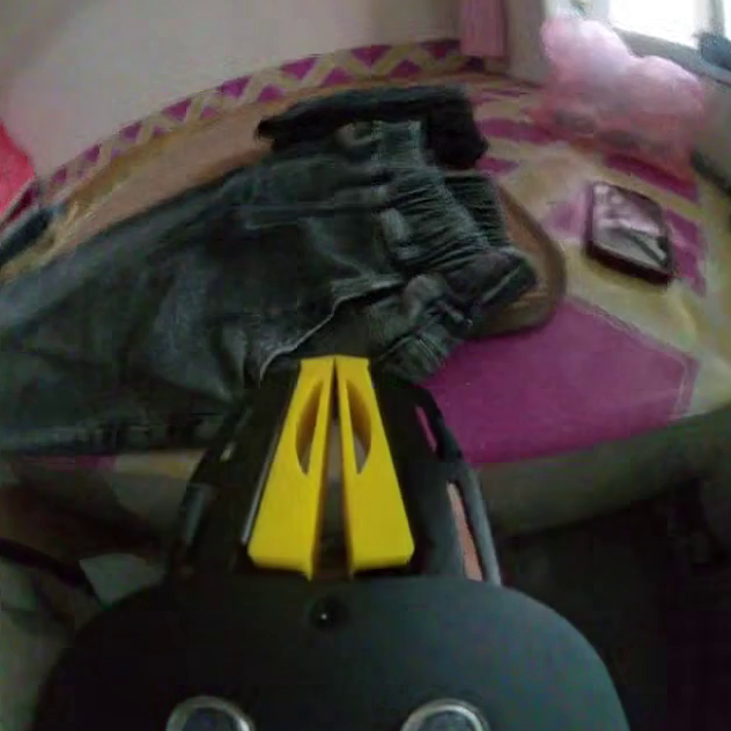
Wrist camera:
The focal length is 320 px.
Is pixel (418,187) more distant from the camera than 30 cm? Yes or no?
yes

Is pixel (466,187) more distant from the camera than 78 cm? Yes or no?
no

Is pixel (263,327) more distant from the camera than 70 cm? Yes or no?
no

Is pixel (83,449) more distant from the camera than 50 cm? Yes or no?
no

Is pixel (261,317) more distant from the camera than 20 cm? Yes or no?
yes

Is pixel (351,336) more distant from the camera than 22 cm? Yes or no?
yes

